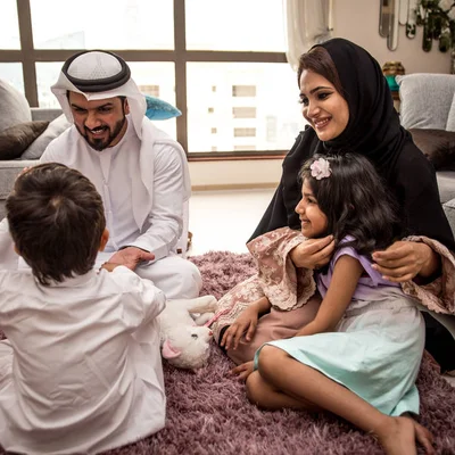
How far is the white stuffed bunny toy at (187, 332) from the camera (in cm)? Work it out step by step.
Endpoints: (187, 299), (187, 369)
Actual span ≈ 22.4 cm
Span in pixels = 369 − 299 = 70 px
Focal length ≈ 460 px
Depth = focal length × actual span / span in pixels = 460 × 22.4 / 70 = 147.2 cm
